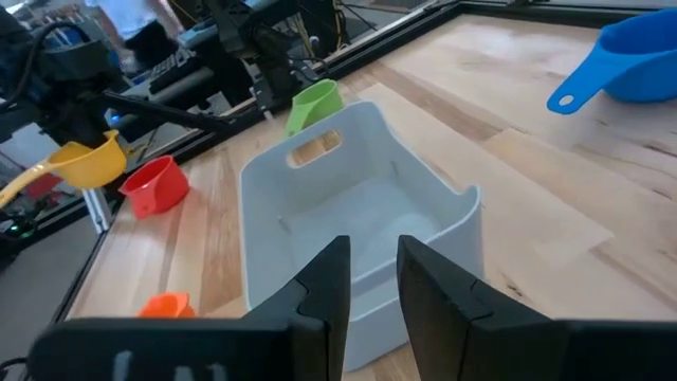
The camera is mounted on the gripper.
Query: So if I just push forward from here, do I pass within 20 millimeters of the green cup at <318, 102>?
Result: no
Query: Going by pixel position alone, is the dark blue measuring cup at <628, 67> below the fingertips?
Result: No.
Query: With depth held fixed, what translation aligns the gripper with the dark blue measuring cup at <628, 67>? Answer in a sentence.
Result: I'd say 208 millimeters to the right and 56 millimeters up.
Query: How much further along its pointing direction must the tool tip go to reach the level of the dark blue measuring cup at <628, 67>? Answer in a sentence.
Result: I'd say 184 millimeters.
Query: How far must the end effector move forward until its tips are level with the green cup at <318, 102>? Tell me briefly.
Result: 414 millimeters ahead.
